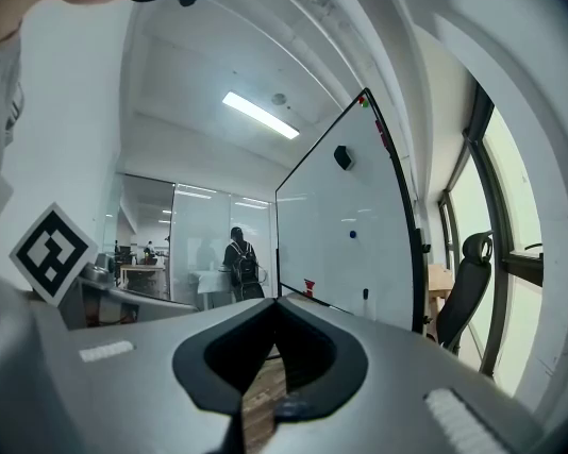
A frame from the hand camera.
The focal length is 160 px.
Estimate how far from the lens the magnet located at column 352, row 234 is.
about 639 millimeters
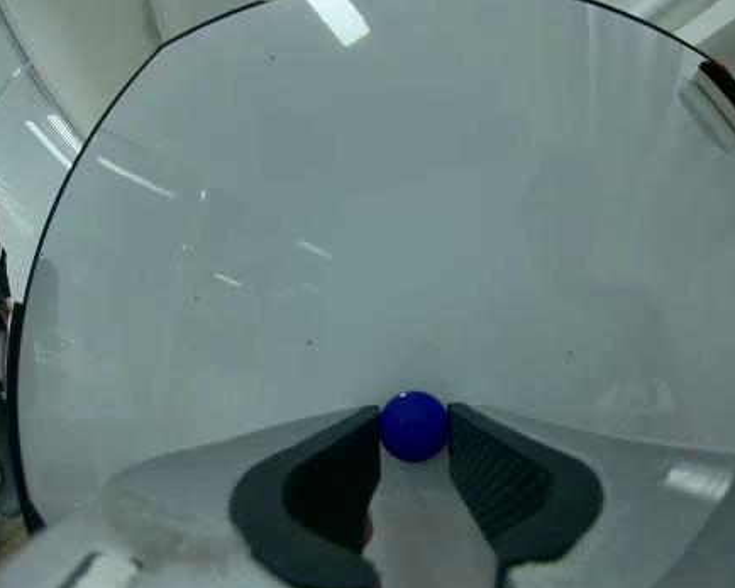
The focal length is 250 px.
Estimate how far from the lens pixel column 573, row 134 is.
about 119 millimeters
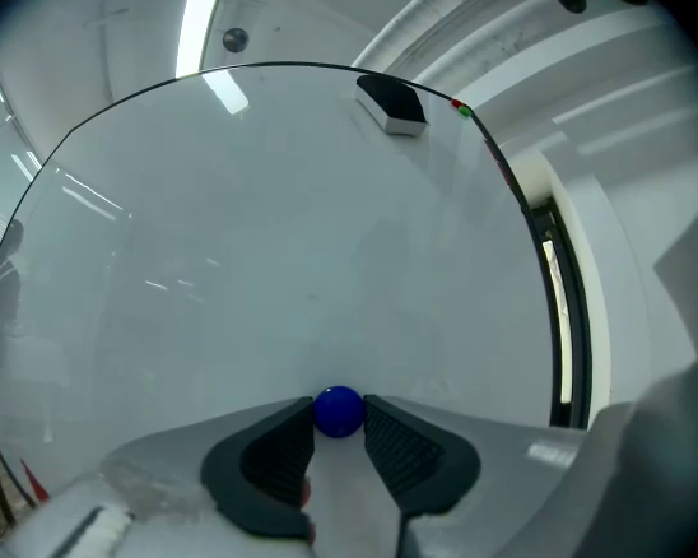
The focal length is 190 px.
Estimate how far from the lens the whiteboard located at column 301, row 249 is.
about 128 millimeters
